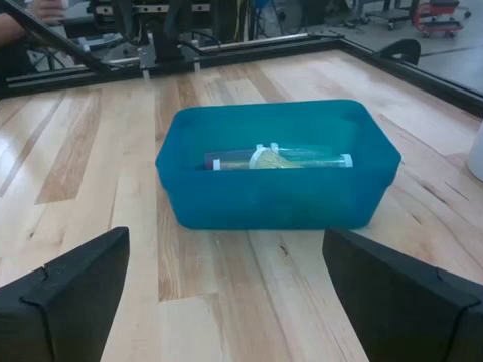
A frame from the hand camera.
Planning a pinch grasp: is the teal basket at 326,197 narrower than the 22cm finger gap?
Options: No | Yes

Yes

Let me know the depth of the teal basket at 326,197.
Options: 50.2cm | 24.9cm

24.9cm

